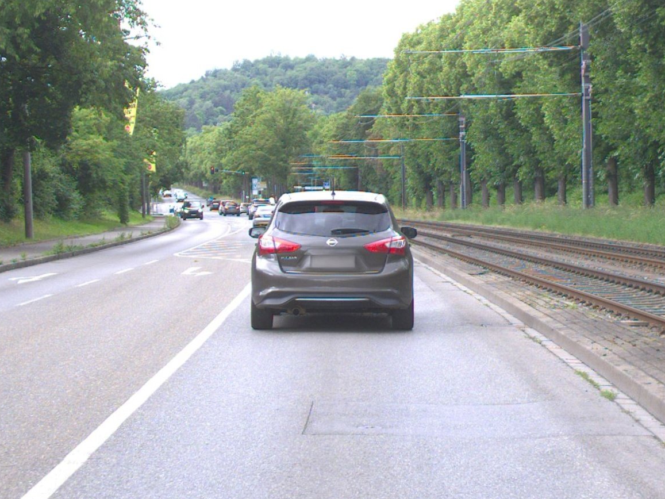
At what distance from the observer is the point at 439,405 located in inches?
551

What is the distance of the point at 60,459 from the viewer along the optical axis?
10.9 meters

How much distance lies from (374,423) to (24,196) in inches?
2524

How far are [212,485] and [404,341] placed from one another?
10.1 m

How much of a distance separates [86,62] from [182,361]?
1803 inches

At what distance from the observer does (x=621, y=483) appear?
10228 mm

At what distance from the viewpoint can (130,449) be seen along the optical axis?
1149 cm

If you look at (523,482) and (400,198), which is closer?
(523,482)

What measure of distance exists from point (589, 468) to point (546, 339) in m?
9.39

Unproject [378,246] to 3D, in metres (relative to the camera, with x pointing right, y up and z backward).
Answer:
(0.48, 0.03, -20.33)

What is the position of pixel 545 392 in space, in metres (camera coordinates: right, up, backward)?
(1.59, -1.06, -14.68)

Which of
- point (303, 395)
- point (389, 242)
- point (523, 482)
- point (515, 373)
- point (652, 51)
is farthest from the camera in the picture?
point (652, 51)

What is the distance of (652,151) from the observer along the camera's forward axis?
78.8m

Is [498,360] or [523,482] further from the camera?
[498,360]

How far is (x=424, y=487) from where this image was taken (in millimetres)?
10111

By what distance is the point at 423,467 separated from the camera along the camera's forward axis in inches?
425

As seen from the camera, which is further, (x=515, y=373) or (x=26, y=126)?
(x=26, y=126)

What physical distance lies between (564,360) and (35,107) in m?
49.4

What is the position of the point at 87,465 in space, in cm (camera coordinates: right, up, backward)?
(-133, -116, -1075)

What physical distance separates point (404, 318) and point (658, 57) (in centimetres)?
5310

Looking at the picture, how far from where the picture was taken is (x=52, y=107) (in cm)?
6256

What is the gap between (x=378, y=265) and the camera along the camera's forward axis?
20.4 m

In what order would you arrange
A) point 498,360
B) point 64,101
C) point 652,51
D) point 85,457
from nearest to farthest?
point 85,457 → point 498,360 → point 64,101 → point 652,51
